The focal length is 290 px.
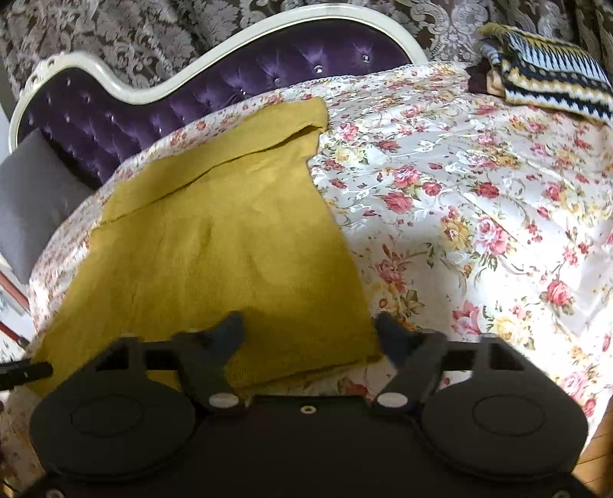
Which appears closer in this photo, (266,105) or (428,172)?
(428,172)

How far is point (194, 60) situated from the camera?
57.1 centimetres

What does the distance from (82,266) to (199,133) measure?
1.240 feet

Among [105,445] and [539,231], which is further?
[539,231]

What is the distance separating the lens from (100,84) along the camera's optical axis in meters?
0.587

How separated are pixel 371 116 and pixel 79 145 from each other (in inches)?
35.72

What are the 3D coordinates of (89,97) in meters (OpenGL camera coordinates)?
(-0.687, 0.479, -0.589)

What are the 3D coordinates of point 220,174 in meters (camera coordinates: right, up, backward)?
(-0.108, 0.093, -0.325)

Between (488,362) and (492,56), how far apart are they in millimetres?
441

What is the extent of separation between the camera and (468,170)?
21.4 centimetres

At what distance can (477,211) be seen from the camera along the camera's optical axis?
0.586 ft

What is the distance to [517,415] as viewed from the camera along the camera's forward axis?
0.041m

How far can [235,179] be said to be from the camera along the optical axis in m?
0.300

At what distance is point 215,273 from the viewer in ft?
0.627

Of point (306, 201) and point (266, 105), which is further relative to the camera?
point (266, 105)

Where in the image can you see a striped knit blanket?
(552, 73)

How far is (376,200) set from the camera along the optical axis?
22.0 cm

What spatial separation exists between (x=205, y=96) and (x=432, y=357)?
2.345 ft
